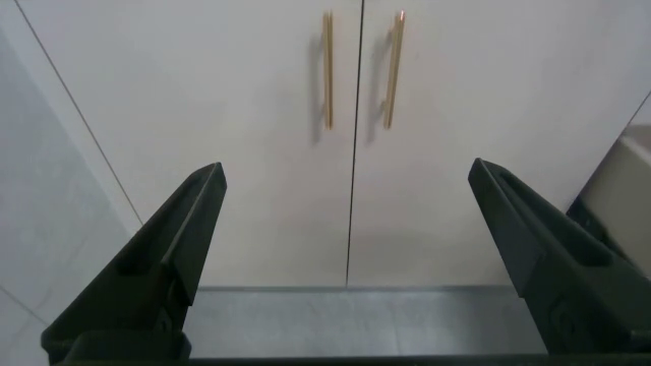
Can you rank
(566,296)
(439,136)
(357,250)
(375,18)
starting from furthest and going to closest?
(357,250), (439,136), (375,18), (566,296)

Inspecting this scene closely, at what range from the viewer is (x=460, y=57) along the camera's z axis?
410 mm

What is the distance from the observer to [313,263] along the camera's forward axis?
72.5cm

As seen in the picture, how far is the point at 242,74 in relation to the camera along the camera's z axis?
0.422m

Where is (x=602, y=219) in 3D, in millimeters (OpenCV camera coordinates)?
(467, 55, 549)

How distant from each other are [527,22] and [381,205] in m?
0.339

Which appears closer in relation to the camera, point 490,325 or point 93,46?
point 93,46

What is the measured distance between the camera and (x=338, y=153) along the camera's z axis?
1.682ft

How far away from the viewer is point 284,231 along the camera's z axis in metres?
0.643

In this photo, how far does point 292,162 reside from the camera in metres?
0.523

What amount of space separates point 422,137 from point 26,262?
0.558 m

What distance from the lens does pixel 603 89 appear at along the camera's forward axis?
1.451ft

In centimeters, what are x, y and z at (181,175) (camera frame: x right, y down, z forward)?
(-23.2, -1.8, 53.7)

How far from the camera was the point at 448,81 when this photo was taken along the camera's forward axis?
0.432 metres

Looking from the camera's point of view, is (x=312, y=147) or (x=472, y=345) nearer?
(x=312, y=147)

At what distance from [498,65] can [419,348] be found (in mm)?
668

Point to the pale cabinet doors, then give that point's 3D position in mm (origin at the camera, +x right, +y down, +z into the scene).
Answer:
(254, 203), at (-123, 31, 586)

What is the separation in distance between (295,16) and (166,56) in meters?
0.167
